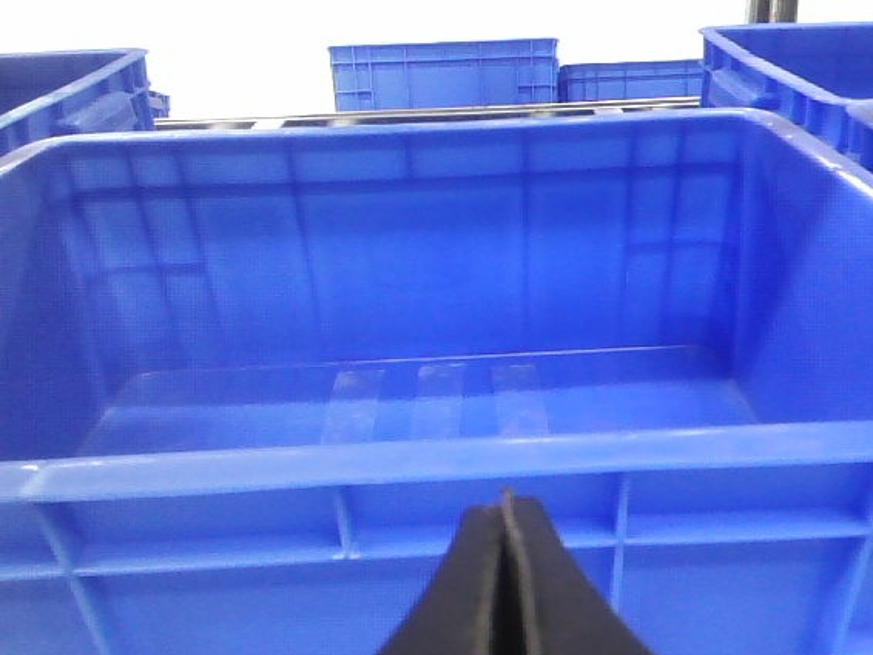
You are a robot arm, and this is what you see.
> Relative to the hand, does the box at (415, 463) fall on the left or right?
left
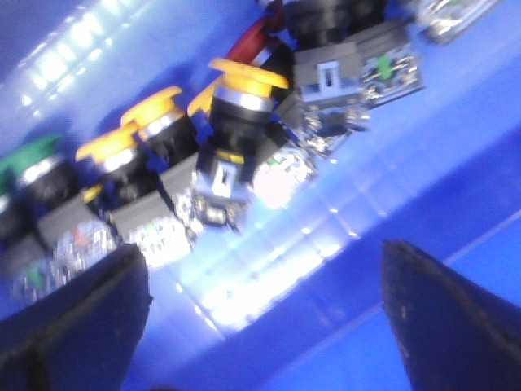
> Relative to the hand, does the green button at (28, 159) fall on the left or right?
left
